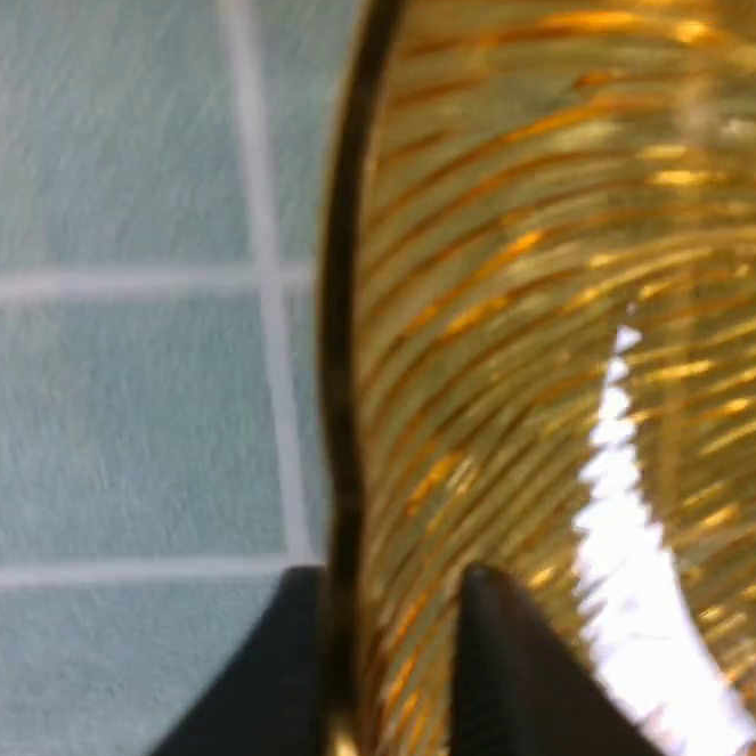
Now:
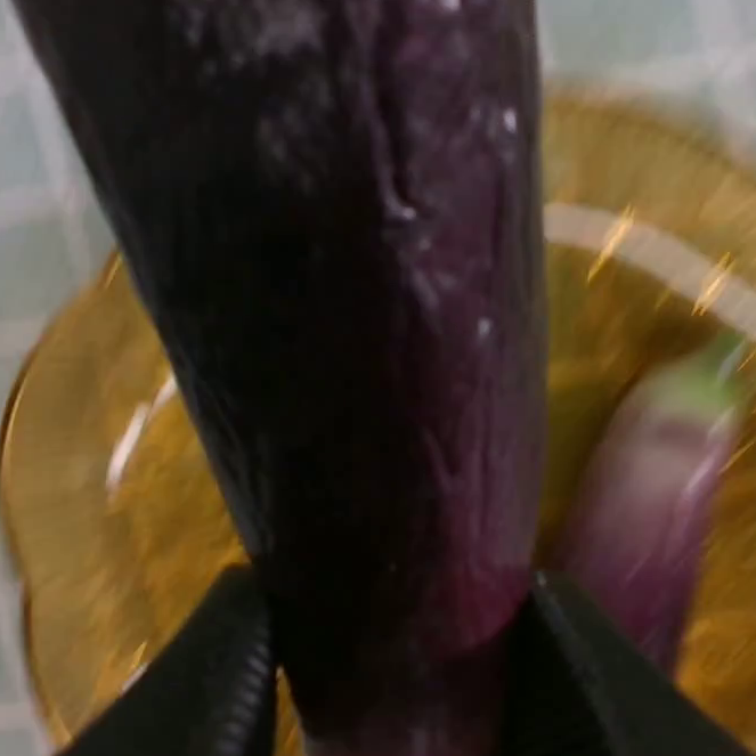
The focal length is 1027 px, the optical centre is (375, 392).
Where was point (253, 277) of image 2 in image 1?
moved
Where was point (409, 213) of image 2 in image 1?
moved
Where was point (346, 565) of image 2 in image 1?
moved
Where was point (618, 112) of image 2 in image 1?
out of view
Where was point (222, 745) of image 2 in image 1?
on the gripper
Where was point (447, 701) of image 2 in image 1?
moved
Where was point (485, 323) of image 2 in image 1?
moved
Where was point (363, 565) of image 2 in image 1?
moved
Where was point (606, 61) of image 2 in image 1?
out of view
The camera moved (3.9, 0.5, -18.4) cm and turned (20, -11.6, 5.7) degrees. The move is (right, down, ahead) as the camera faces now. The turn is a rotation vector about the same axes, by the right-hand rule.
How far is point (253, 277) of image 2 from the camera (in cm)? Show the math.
In image 1: it moved, so can't triangulate
Depth by eye ≈ 7.4 cm
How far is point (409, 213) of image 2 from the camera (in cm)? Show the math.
In image 1: it moved, so can't triangulate
Depth by eye ≈ 7.2 cm
